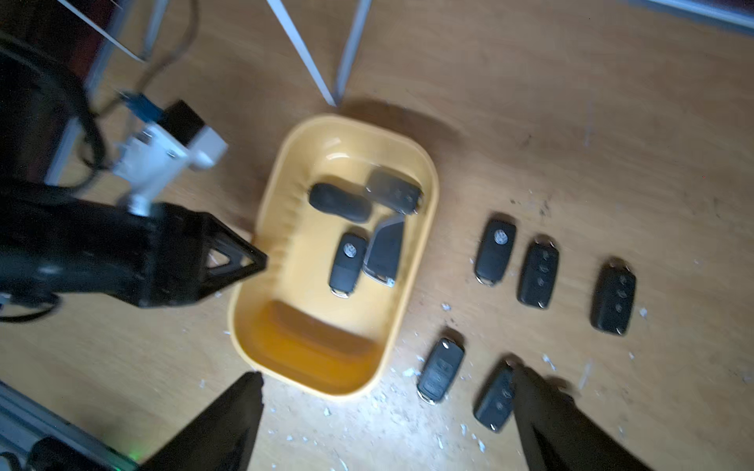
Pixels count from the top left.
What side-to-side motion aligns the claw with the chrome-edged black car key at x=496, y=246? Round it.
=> right: 5 in
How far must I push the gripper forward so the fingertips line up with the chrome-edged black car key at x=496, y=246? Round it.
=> 8 in
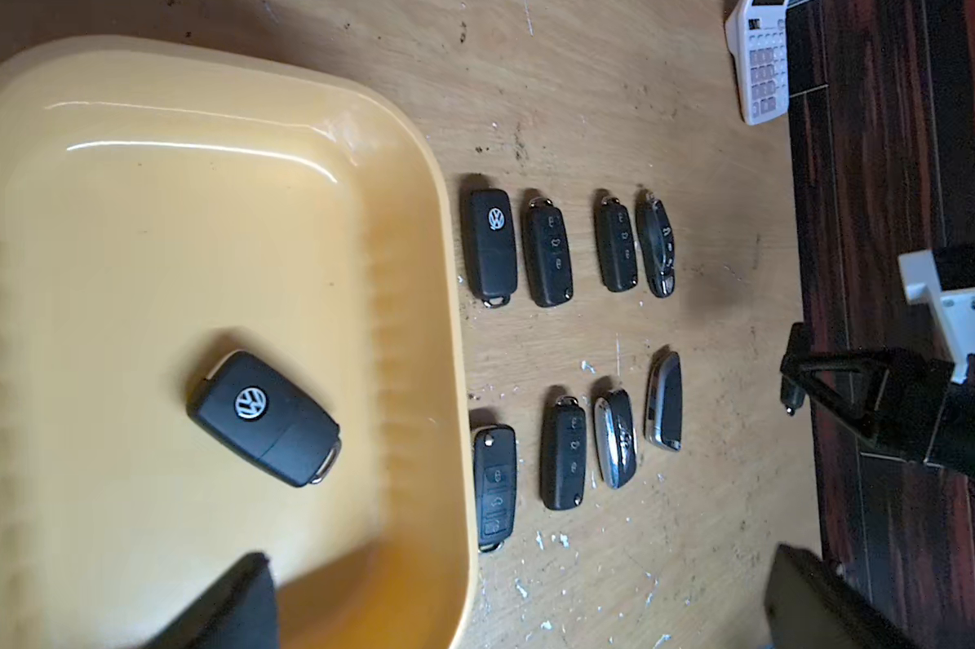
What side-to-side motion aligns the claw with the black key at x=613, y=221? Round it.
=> right: 3 in
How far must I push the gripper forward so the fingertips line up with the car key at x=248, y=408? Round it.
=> 5 in
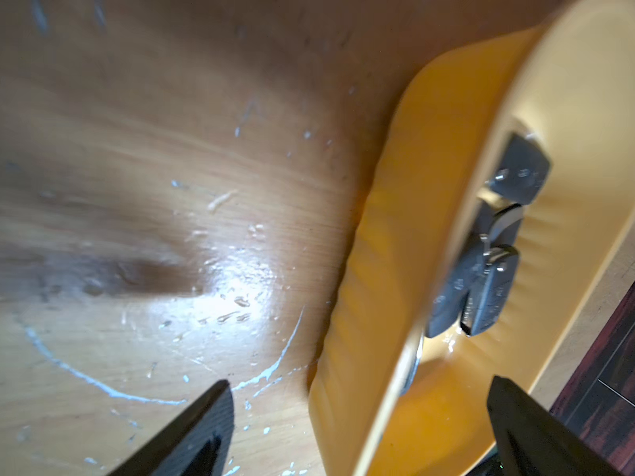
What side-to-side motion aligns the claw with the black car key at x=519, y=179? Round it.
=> right: 4 in
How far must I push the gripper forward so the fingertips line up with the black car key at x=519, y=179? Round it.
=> 4 in
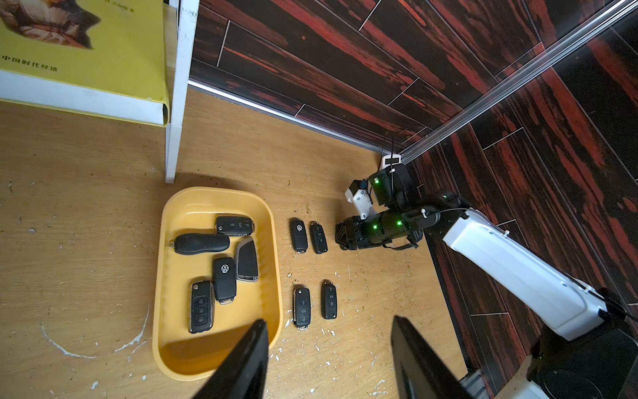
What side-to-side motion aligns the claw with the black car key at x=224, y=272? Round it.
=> left: 7 in
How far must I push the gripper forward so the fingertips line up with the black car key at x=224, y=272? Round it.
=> 9 in
